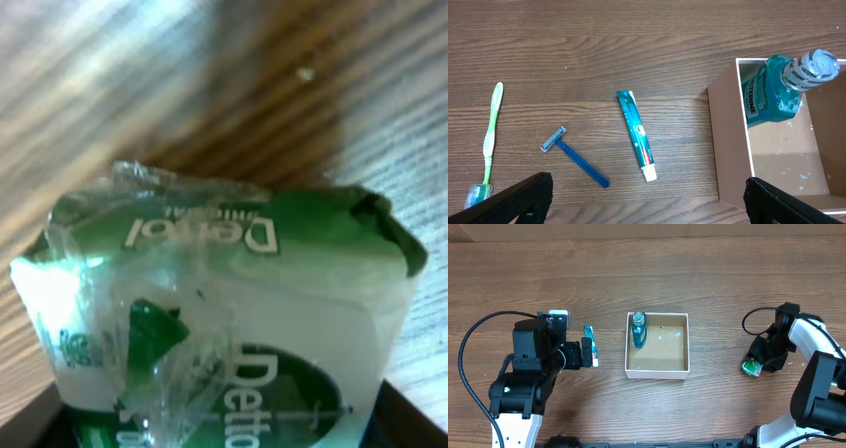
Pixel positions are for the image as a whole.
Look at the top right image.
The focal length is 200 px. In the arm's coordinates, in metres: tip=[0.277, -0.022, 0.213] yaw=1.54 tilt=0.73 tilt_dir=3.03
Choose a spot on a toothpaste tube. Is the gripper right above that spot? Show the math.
Toothpaste tube: at (636, 134)
Going straight down, the gripper lands at: (634, 173)
Offset right in the picture ≈ 0.000 m
Offset up in the picture ≈ 0.056 m
Picture right, in the arm's axes = (cos(yaw), sin(yaw)) = (cos(1.54), sin(1.54)) = (0.031, 1.000)
Picture up, in the arm's axes = (-sin(yaw), cos(yaw)) = (-1.000, 0.031)
Move = offset right × picture right + offset up × picture up = 0.000 × (0.031, 1.000) + 0.056 × (-1.000, 0.031) = (-0.056, 0.002) m
New position = tip + move = (0.277, -0.022) + (-0.056, 0.002) = (0.221, -0.020) m
Distance to move = √((-0.056)² + 0.002²) = 0.056 m
Lined up (within 0.02 m)? 0.056 ≥ 0.02, so no
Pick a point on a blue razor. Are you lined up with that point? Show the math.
Blue razor: at (582, 163)
Going straight down, the gripper lands at: (634, 173)
Offset right in the picture ≈ -0.078 m
Offset up in the picture ≈ 0.014 m
Picture right, in the arm's axes = (cos(yaw), sin(yaw)) = (cos(1.54), sin(1.54)) = (0.031, 1.000)
Picture up, in the arm's axes = (-sin(yaw), cos(yaw)) = (-1.000, 0.031)
Move = offset right × picture right + offset up × picture up = -0.078 × (0.031, 1.000) + 0.014 × (-1.000, 0.031) = (-0.016, -0.078) m
New position = tip + move = (0.277, -0.022) + (-0.016, -0.078) = (0.261, -0.100) m
Distance to move = √((-0.016)² + (-0.078)²) = 0.080 m
Lined up (within 0.02 m)? 0.080 ≥ 0.02, so no
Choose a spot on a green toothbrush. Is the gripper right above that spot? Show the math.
Green toothbrush: at (488, 146)
Going straight down, the gripper lands at: (634, 173)
Offset right in the picture ≈ -0.219 m
Offset up in the picture ≈ 0.035 m
Picture right, in the arm's axes = (cos(yaw), sin(yaw)) = (cos(1.54), sin(1.54)) = (0.031, 1.000)
Picture up, in the arm's axes = (-sin(yaw), cos(yaw)) = (-1.000, 0.031)
Move = offset right × picture right + offset up × picture up = -0.219 × (0.031, 1.000) + 0.035 × (-1.000, 0.031) = (-0.042, -0.218) m
New position = tip + move = (0.277, -0.022) + (-0.042, -0.218) = (0.235, -0.240) m
Distance to move = √((-0.042)² + (-0.218)²) = 0.222 m
Lined up (within 0.02 m)? 0.222 ≥ 0.02, so no
